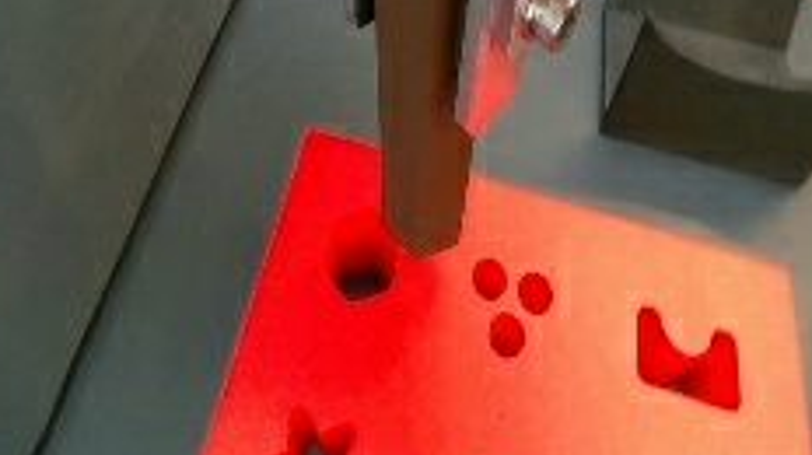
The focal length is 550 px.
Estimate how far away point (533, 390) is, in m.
0.219
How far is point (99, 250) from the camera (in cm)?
27.7
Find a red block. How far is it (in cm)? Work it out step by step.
Pixel: (628, 400)
Edges: (232, 365), (799, 365)
Apparent size = 799 - 232 = 567 px
Physical size ~ 23.3 cm
Distance from the camera = focal length * physical size / apparent size = 550 * 23.3 / 567 = 22.6 cm
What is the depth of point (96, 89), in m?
0.286
